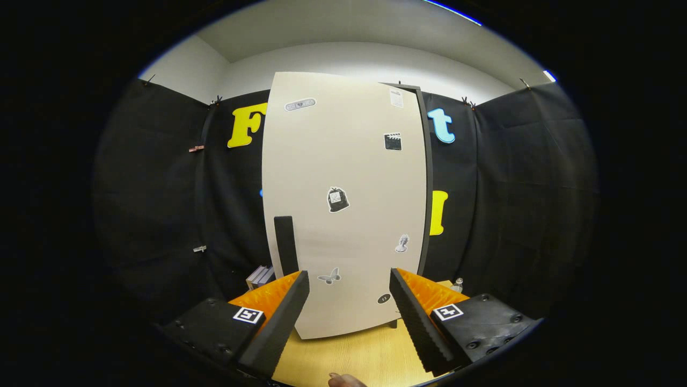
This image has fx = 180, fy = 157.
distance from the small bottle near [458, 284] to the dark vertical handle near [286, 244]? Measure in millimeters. Roughly 645mm
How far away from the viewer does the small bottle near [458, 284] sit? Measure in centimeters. Roughly 51.1cm
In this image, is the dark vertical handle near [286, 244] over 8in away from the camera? Yes
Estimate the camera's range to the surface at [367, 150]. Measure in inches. Roughly 12.7in
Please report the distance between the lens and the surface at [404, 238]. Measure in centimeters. Roughly 37.5cm
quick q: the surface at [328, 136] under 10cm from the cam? No
